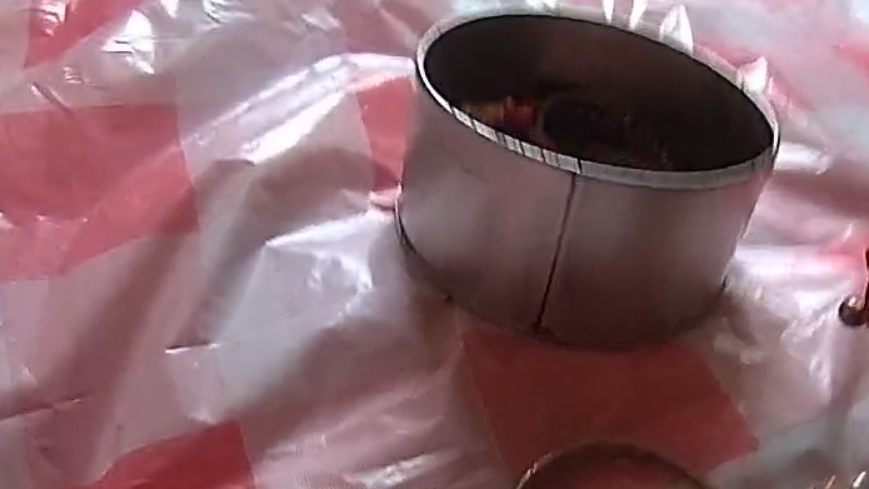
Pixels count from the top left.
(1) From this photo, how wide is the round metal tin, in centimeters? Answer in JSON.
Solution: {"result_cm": 8.6}
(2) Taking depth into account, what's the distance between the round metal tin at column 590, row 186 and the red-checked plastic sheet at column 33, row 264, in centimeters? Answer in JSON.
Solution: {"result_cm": 13.7}
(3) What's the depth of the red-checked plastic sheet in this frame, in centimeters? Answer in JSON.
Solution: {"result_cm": 16.3}
